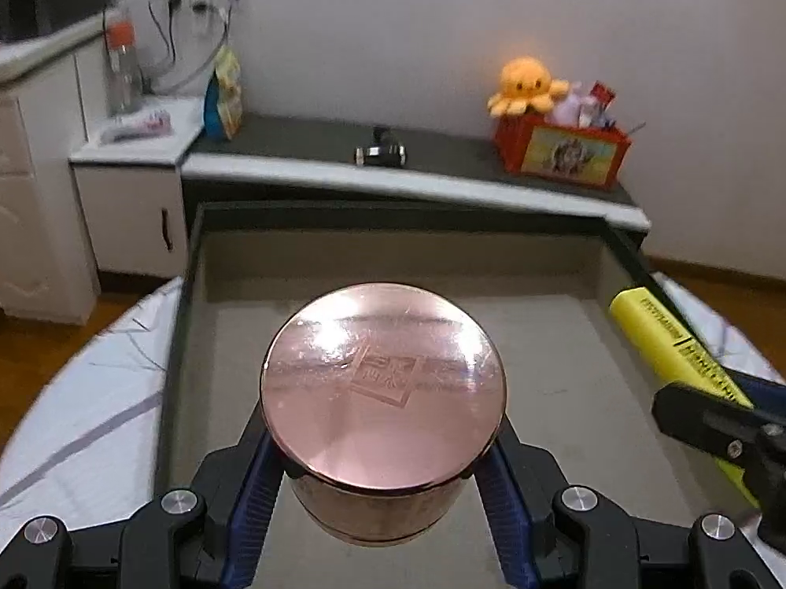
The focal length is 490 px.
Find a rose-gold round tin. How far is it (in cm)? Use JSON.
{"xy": [382, 381], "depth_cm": 8.9}
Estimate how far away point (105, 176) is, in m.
1.017
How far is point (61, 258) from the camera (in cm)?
102.0
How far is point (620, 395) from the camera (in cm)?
26.8
